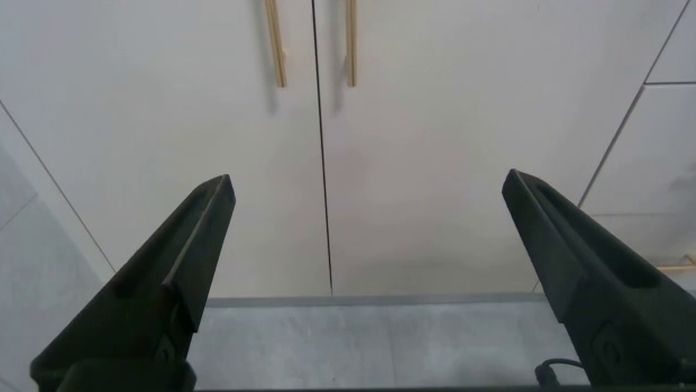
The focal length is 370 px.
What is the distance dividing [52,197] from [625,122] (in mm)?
765

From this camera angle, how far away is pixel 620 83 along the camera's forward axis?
1.350 ft

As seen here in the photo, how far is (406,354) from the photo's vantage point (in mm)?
682

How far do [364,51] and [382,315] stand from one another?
532 mm

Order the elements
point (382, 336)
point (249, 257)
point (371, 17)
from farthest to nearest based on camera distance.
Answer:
point (382, 336), point (249, 257), point (371, 17)

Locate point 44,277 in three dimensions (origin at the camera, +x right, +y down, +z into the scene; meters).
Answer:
(-0.442, 0.119, 0.517)

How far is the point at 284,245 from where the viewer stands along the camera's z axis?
1.839 ft

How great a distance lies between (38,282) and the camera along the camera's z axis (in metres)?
0.506

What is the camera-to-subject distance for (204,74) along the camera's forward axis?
1.253ft

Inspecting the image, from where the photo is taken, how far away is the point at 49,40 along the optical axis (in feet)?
1.166

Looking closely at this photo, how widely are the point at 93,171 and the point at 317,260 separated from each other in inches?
13.08

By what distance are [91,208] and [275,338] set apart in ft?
1.297

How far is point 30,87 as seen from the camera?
38.6 cm

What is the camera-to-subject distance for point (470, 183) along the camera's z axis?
497 mm

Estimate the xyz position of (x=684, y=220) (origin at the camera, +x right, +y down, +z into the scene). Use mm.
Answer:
(526, 39, 569)

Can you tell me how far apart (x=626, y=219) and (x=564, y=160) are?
188mm

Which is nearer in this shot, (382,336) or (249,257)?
(249,257)

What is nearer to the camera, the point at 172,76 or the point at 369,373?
the point at 172,76

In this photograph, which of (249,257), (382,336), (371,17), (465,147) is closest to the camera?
(371,17)

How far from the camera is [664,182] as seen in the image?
0.514 metres

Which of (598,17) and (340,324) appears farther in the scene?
(340,324)

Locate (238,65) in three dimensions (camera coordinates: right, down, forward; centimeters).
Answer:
(-11.4, -13.5, 37.7)

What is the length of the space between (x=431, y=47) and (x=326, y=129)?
14.5 centimetres
